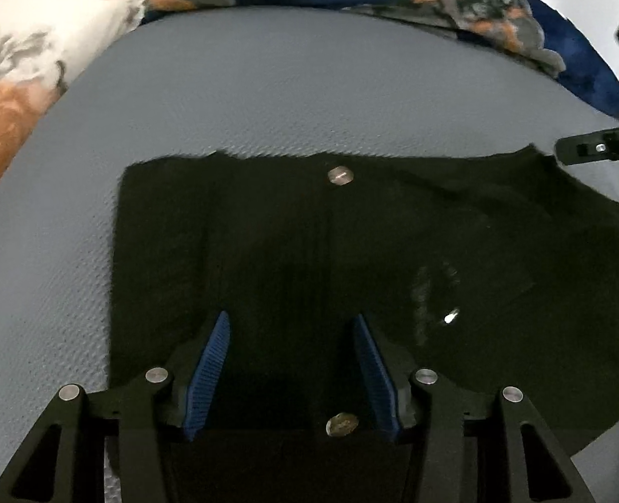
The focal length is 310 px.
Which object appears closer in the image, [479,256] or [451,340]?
[451,340]

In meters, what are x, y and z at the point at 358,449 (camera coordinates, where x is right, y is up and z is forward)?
(0.021, -0.080, 0.106)

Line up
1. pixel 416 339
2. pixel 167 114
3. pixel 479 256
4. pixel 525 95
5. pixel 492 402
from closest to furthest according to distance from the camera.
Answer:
pixel 492 402, pixel 416 339, pixel 479 256, pixel 167 114, pixel 525 95

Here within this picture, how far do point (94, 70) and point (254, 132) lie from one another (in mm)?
264

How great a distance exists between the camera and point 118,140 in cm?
20.5

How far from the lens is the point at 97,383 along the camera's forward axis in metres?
0.127

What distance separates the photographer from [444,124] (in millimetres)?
237

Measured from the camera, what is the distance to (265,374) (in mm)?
115

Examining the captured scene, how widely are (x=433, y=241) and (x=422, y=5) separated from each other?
38.3cm

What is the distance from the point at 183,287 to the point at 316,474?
9.4 centimetres

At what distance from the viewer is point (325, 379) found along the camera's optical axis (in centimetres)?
11.7

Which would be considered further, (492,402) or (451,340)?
(451,340)

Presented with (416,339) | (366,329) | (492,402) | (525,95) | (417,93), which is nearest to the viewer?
(492,402)

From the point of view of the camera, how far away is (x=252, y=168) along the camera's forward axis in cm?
14.7

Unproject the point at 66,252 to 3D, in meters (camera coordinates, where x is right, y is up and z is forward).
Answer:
(-0.160, -0.003, 0.158)

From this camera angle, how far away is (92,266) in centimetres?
15.7

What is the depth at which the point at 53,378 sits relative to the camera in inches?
4.82

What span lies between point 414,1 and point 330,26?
135mm

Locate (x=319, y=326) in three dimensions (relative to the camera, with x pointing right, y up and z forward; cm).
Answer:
(0.5, -3.1, 12.5)

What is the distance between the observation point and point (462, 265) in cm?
14.9

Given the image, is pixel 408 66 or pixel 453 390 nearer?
pixel 453 390

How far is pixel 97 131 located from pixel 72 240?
0.114m

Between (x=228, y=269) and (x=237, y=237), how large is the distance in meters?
0.015
